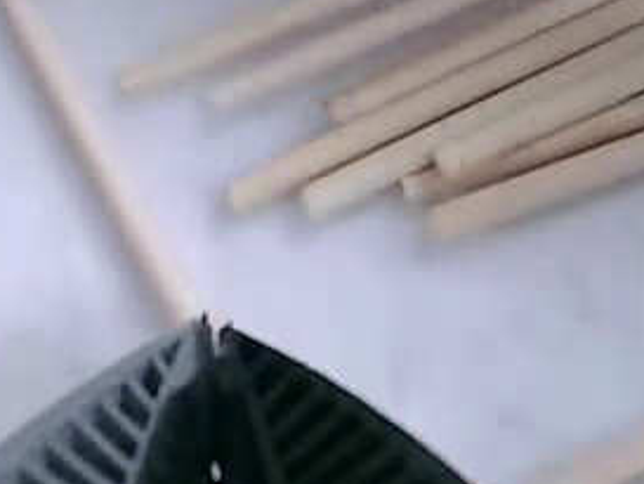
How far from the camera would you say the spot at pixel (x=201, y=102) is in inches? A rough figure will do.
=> 7 inches
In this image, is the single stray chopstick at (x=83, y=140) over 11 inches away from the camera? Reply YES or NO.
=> NO
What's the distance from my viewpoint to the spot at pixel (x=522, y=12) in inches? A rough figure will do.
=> 7 inches
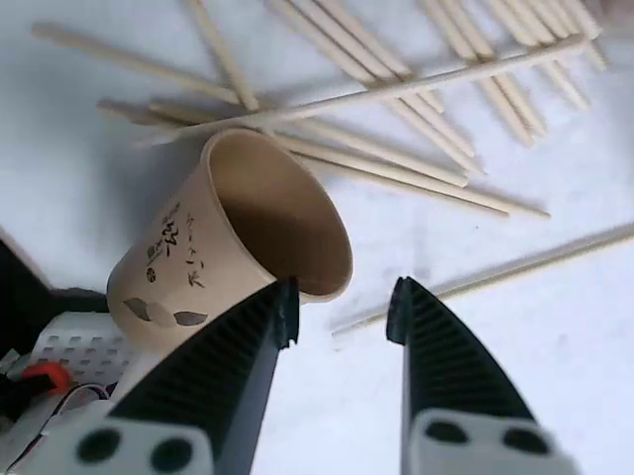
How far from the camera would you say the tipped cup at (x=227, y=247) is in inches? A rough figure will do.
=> 6 inches
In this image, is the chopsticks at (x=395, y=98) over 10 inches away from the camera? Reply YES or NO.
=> NO
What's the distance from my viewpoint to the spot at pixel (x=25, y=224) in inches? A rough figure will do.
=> 9 inches
